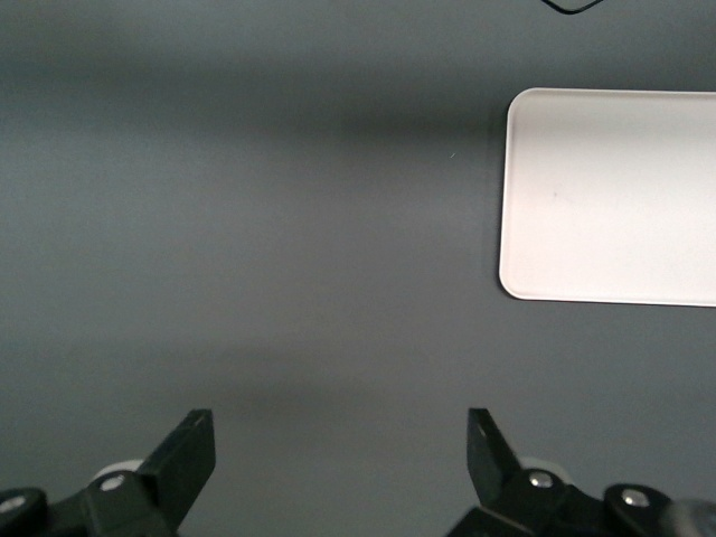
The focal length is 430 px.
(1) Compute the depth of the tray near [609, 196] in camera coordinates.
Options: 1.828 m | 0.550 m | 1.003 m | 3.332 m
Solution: 0.550 m
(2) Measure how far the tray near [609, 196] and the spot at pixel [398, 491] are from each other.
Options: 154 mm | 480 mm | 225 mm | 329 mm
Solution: 480 mm
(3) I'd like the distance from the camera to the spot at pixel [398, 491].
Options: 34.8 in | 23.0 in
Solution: 23.0 in
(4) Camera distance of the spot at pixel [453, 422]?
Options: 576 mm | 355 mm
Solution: 576 mm
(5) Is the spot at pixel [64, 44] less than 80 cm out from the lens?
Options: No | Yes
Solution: Yes
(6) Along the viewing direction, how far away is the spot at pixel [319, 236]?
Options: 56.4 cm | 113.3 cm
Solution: 56.4 cm
